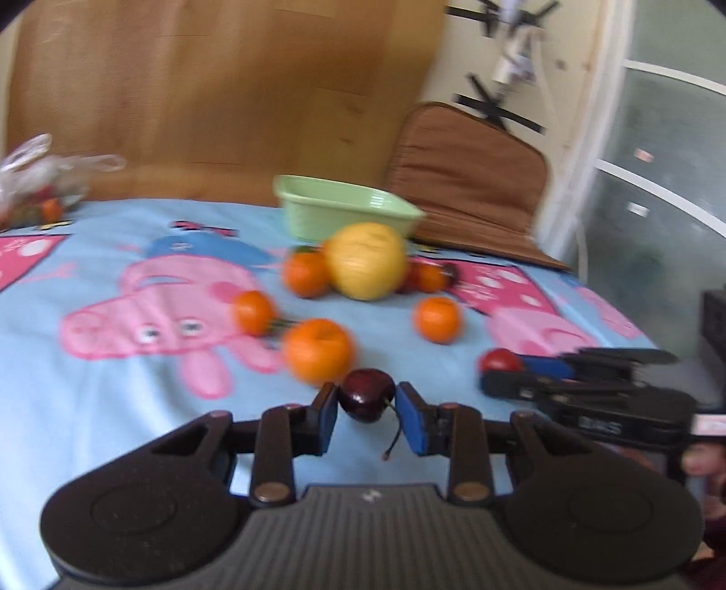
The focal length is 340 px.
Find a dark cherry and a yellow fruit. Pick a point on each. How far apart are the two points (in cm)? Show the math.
Dark cherry: at (364, 392), depth ≈ 14.8 cm
Yellow fruit: at (366, 254), depth ≈ 26.2 cm
Gap across the image ≈ 8.1 cm
Depth gap = 26.2 − 14.8 = 11.4 cm
Total distance = √(gap across the image² + depth gap²) = √(8.1² + 11.4²) = 14.0 cm
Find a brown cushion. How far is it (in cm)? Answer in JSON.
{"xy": [477, 181], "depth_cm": 60.0}
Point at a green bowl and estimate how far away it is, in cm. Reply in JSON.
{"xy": [318, 208], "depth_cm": 34.3}
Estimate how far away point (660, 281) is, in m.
0.473
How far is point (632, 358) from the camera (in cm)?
18.9
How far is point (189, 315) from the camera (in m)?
0.215
